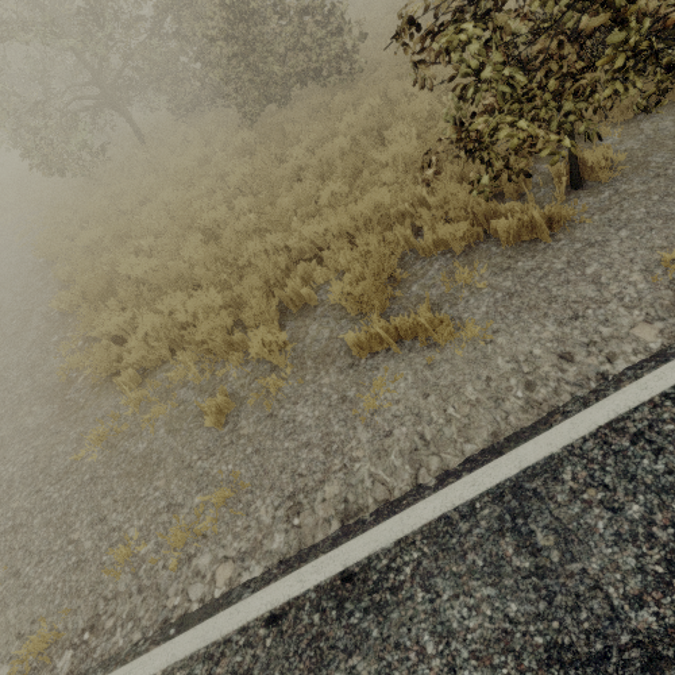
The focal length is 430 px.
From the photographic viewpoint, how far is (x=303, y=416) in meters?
4.47

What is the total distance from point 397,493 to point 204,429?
8.17 feet

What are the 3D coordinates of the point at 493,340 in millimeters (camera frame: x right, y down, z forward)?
(1495, 24, 4031)

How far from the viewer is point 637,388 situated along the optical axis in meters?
3.01

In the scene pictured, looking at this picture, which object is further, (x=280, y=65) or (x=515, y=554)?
(x=280, y=65)

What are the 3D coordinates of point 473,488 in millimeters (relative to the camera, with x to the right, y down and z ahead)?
(976, 1065, 3094)

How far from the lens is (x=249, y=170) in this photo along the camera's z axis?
948 centimetres

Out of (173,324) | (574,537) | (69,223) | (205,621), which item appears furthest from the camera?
(69,223)

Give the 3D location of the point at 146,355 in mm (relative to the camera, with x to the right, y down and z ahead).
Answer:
(-2768, 242, 6564)

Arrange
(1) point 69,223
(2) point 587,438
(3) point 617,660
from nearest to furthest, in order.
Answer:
(3) point 617,660 → (2) point 587,438 → (1) point 69,223

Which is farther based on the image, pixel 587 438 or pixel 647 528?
pixel 587 438

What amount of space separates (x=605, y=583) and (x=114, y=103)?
1905cm

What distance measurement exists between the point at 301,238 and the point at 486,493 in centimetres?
500

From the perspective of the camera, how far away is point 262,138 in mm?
10900

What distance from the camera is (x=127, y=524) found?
180 inches

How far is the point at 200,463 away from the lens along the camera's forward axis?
15.3 ft

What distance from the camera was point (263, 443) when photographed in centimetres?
447

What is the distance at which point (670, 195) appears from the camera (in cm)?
422

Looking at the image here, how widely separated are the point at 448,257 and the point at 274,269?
2.58m

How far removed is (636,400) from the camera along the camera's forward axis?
9.70 ft

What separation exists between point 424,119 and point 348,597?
7515mm

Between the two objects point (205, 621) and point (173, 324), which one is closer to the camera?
point (205, 621)

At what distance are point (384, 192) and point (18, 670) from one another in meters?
6.26
